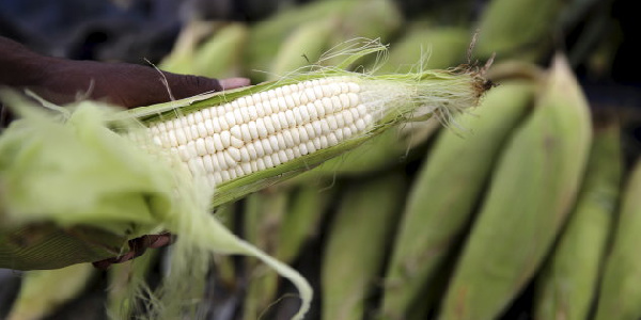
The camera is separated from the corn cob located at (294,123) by 51.7 centimeters.
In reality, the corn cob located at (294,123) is 5.0 centimeters wide.
